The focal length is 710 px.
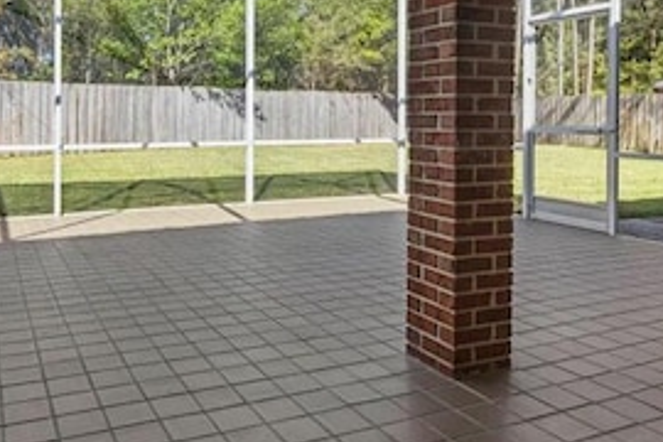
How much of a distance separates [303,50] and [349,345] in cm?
841

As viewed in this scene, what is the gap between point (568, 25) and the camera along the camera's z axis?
26.0ft

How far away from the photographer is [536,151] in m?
8.42

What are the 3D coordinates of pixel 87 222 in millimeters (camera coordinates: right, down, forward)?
(-2649, 10, 7354)

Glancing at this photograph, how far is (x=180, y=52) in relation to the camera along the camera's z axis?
1110 cm

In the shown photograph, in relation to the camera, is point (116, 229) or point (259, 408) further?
point (116, 229)

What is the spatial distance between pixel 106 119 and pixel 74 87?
626mm

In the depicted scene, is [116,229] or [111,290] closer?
[111,290]

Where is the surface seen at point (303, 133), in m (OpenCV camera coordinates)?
(-0.48, -1.36, 10.87)

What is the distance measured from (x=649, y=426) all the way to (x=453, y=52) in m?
1.64

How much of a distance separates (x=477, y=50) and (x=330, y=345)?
1.60m

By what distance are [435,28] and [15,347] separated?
2538 mm

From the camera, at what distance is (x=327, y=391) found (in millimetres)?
3023

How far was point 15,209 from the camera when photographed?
8320 mm

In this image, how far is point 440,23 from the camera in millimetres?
3185

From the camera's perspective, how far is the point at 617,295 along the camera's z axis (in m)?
4.85

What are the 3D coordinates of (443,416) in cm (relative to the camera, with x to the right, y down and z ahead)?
(41, 74, 283)

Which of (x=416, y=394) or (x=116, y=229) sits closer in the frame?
(x=416, y=394)

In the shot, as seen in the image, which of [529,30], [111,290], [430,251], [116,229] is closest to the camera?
[430,251]

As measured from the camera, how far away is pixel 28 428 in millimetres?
2542

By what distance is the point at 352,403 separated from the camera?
2.91 m

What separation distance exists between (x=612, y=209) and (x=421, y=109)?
4.72 metres

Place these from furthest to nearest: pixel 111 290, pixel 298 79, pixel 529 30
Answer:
pixel 298 79, pixel 529 30, pixel 111 290
